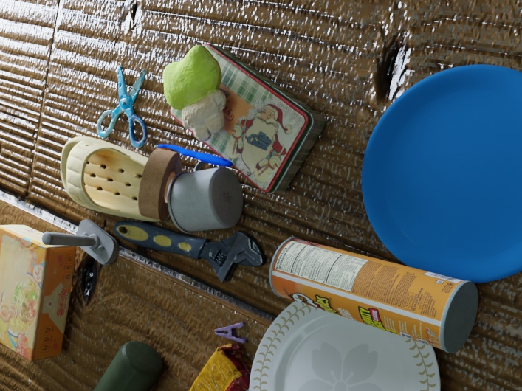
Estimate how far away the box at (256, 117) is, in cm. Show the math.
Opposite edges: (202, 45), (324, 127)
True span across the line of sight ≈ 19.0 cm
Span in pixels = √((324 - 202)² + (127 - 45)²) = 147 px
Focal length ≈ 680 px
Distance from the camera = focal length × true span / span in pixels = 680 × 19.0 / 147 = 87.9 cm
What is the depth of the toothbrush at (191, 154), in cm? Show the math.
Opposite edges: (158, 144), (232, 165)
True span across the line of sight ≈ 10.5 cm
Span in pixels = √((232 - 158)² + (165 - 144)²) = 77 px
Distance from the camera = focal length × true span / span in pixels = 680 × 10.5 / 77 = 92.7 cm
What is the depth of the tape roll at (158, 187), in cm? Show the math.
Opposite edges: (167, 149), (149, 217)
True span across the line of sight ≈ 9.5 cm
Span in pixels = √((167 - 149)² + (217 - 149)²) = 70 px
Distance from the camera = focal length × true span / span in pixels = 680 × 9.5 / 70 = 92.3 cm
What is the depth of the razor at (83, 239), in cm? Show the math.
Opposite edges: (44, 232), (117, 258)
True span across the line of sight ≈ 11.9 cm
Span in pixels = √((117 - 44)² + (258 - 232)²) = 77 px
Distance from the camera = focal length × true span / span in pixels = 680 × 11.9 / 77 = 105.1 cm
